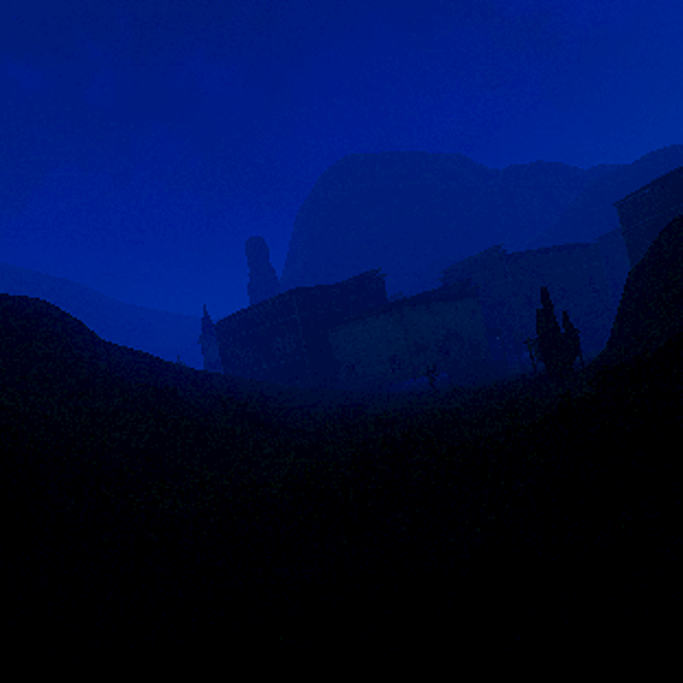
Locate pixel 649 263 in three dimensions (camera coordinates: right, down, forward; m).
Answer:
(11.86, -2.98, 28.38)

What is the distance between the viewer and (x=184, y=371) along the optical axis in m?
47.7

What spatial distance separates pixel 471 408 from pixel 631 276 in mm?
8549

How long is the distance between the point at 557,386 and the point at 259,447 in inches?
475

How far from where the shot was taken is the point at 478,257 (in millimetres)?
80637

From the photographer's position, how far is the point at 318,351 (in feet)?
222

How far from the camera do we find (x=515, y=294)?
7641 centimetres

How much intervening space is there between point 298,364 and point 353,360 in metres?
6.04

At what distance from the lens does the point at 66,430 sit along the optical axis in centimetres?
1903

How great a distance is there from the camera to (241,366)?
249ft

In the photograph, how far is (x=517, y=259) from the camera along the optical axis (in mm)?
76981

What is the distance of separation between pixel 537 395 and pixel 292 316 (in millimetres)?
41442

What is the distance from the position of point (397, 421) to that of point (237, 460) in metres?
8.60

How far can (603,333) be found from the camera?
79.3 m

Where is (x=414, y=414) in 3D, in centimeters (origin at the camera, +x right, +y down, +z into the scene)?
(315, 323, 3088)

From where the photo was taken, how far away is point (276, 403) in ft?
140

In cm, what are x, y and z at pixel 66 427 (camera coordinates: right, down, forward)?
(-786, 250, 1942)

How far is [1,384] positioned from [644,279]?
24487mm
